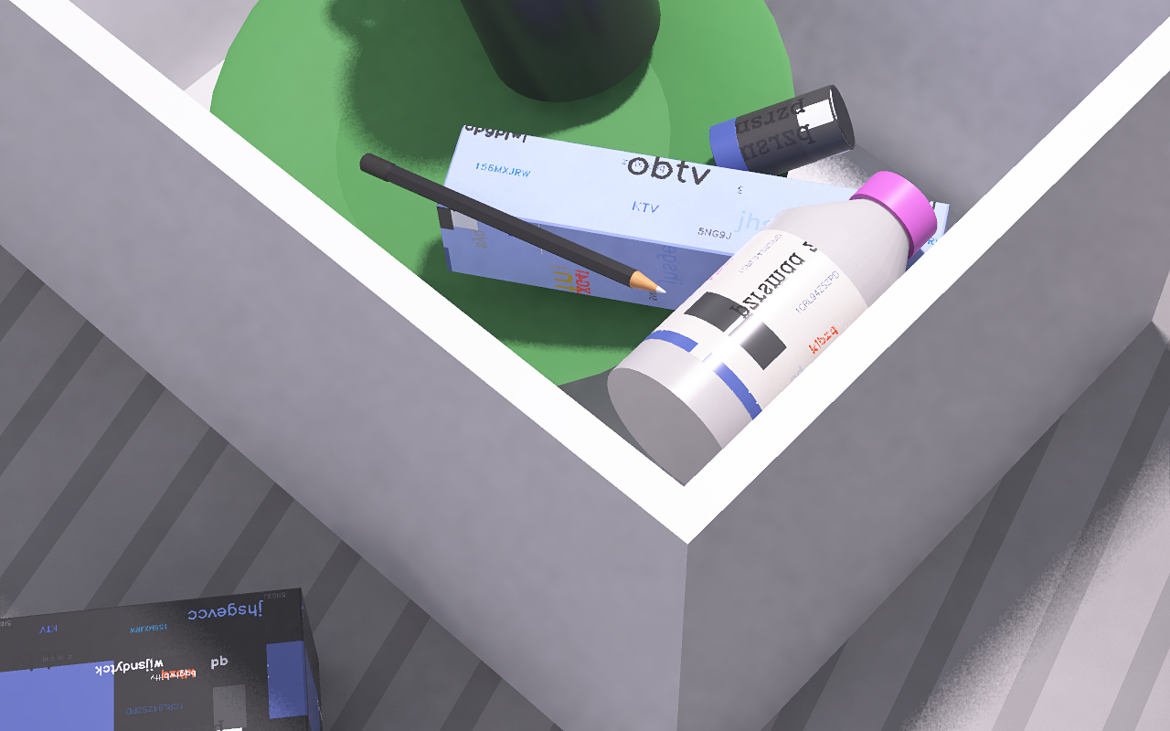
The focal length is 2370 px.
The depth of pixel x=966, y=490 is 91.2 centimeters.
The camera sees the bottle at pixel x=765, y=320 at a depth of 78.1 centimeters.
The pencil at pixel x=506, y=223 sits 85.0 centimeters from the camera.
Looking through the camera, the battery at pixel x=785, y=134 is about 89.1 centimeters away.
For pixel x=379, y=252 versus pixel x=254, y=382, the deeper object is pixel x=254, y=382.
